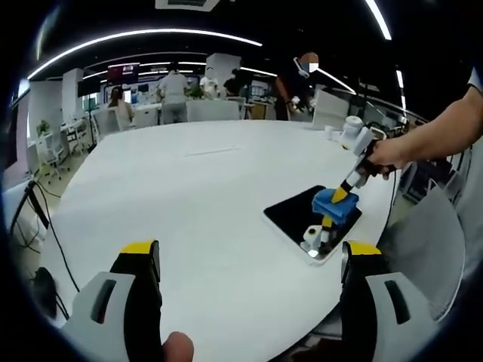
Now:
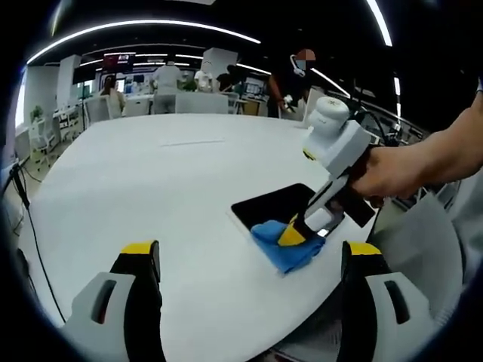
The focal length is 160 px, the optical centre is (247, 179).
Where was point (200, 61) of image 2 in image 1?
[203, 67]
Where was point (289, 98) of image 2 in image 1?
[296, 99]
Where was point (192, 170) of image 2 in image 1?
[220, 178]
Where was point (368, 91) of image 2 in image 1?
[373, 86]
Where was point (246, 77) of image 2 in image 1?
[251, 80]
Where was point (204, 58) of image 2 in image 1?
[207, 64]
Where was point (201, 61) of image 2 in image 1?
[204, 67]
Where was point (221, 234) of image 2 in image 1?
[259, 237]
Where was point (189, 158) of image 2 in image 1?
[213, 167]
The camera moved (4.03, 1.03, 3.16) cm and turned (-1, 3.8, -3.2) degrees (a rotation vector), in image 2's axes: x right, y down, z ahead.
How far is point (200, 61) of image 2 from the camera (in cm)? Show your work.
In image 1: (203, 67)
Lens distortion: too large to triangulate
Depth: about 401.0 cm
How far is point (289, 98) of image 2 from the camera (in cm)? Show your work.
In image 1: (296, 99)
Lens distortion: too large to triangulate
Depth: about 157.2 cm
